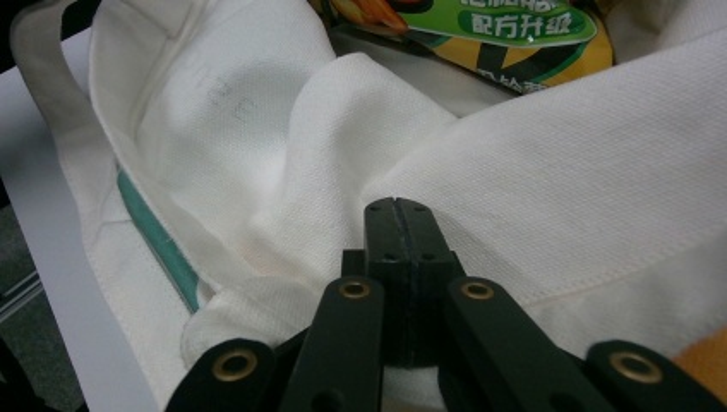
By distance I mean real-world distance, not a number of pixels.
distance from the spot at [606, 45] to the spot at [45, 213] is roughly 0.25 m
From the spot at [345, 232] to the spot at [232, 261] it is 0.04 m.
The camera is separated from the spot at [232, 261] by 0.11 m.
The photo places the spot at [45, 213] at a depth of 0.18 m.
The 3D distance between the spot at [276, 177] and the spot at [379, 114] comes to 0.05 m.
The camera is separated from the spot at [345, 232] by 0.10 m.
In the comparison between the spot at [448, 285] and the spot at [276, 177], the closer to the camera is the spot at [448, 285].
